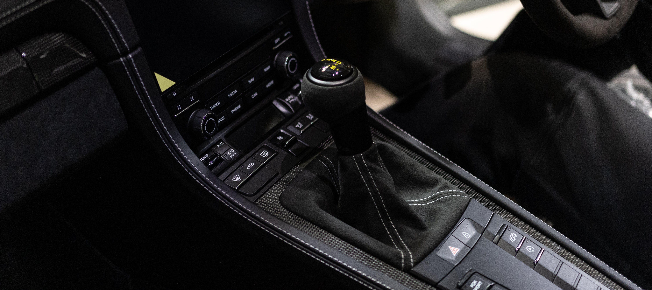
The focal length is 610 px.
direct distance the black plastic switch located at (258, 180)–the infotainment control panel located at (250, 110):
9.9 centimeters
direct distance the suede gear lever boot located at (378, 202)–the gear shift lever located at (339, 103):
11.6 centimeters
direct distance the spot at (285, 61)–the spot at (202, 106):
11.6 centimeters
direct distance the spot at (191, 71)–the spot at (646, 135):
53.8 centimeters
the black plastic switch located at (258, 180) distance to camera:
61.9 centimeters
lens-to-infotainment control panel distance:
68.2 centimeters
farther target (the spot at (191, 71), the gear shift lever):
The spot at (191, 71)
